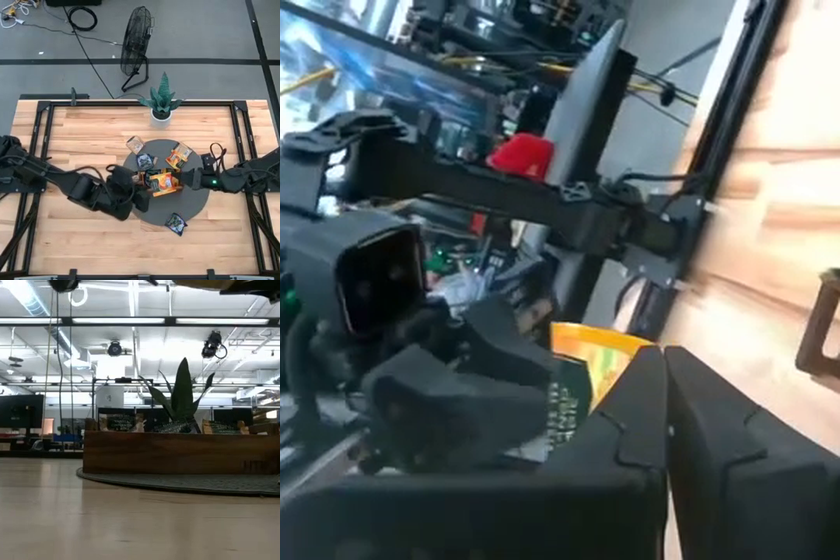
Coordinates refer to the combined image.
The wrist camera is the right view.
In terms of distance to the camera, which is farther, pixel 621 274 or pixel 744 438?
pixel 621 274

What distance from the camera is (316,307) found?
238mm

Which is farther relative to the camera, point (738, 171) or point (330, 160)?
point (738, 171)

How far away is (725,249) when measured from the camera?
0.571 metres

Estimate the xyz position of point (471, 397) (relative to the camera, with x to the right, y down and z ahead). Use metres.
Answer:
(-0.033, 0.045, 0.196)

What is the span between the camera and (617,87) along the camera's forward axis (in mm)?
948

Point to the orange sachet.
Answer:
[581,374]

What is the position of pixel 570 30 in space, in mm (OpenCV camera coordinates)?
(125, -2761, 5581)

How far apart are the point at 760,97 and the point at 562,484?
671mm

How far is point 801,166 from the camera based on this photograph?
47.8cm

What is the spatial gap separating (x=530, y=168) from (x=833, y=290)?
911mm

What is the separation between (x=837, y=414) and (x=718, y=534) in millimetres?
334

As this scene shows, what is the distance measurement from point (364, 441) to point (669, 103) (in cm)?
129.3

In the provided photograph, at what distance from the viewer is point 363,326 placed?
0.777ft

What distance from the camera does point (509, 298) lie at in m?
0.270

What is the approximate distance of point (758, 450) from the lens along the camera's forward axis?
60 millimetres

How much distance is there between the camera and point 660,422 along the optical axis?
69 millimetres
